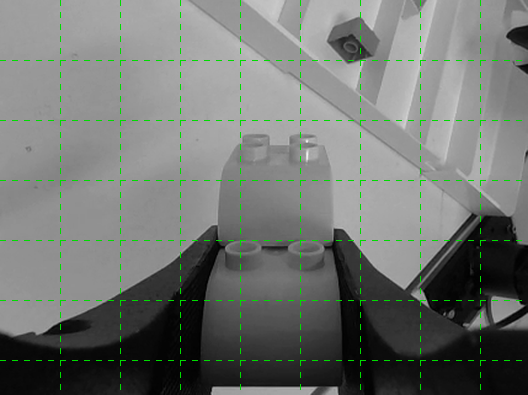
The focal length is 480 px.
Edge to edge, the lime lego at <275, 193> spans 31 mm.
